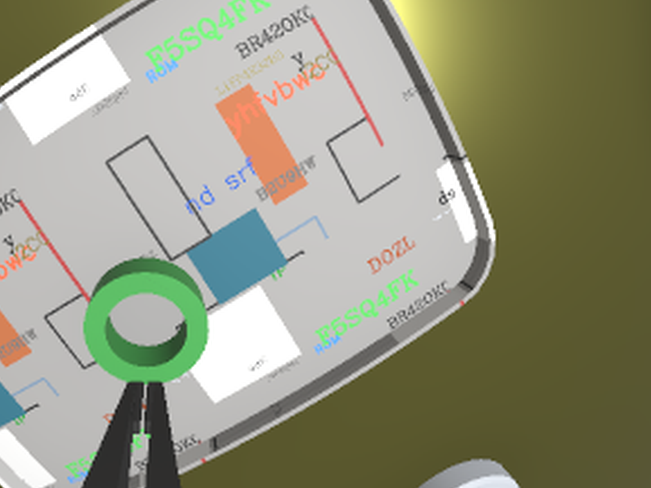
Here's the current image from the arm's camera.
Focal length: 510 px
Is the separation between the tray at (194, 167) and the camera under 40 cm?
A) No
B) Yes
B
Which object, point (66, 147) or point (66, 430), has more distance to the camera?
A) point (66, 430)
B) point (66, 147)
A
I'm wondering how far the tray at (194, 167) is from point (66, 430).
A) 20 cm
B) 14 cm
B
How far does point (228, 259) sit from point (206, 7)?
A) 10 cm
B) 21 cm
A
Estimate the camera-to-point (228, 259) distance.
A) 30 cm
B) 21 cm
B
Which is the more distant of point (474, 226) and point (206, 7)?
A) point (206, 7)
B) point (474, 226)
B
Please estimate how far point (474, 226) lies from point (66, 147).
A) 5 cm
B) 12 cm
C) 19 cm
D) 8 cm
C
